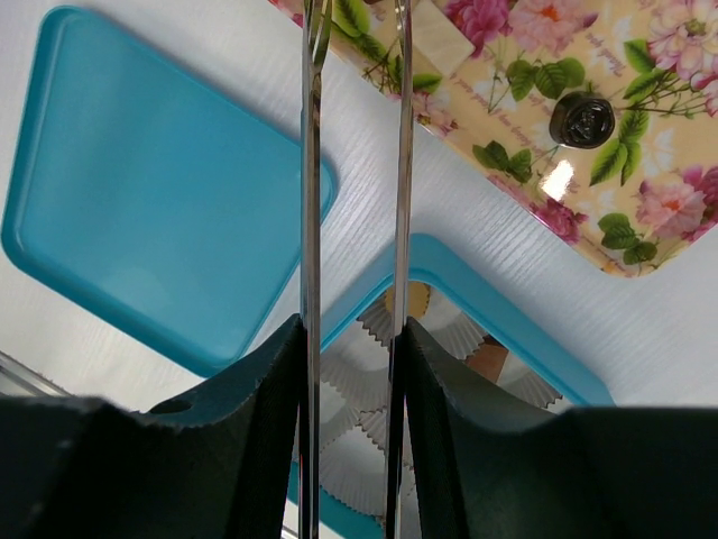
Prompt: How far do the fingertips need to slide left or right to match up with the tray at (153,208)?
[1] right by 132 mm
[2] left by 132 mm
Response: [2]

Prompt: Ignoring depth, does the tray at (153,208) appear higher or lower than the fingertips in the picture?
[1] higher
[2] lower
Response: [1]

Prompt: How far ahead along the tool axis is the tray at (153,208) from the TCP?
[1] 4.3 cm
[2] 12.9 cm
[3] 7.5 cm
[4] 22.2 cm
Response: [2]

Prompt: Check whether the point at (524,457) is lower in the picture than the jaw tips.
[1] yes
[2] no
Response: [1]

